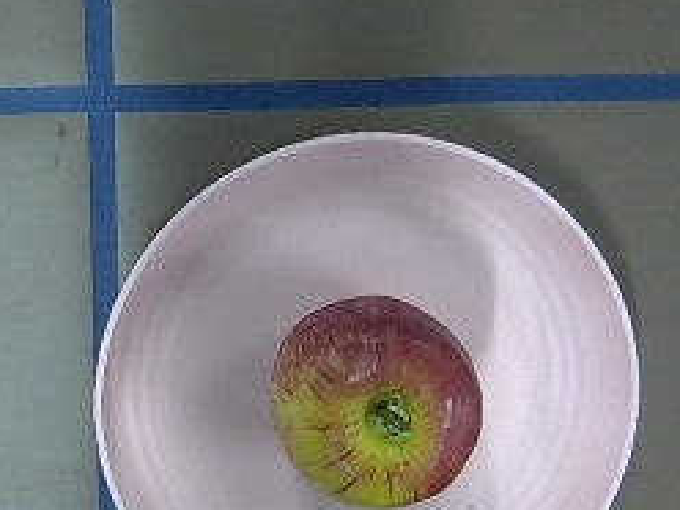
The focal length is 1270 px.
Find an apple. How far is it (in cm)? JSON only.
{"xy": [374, 382], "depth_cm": 41.6}
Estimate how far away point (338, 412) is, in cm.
41.7
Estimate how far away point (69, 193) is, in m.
0.48
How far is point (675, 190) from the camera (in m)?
0.48
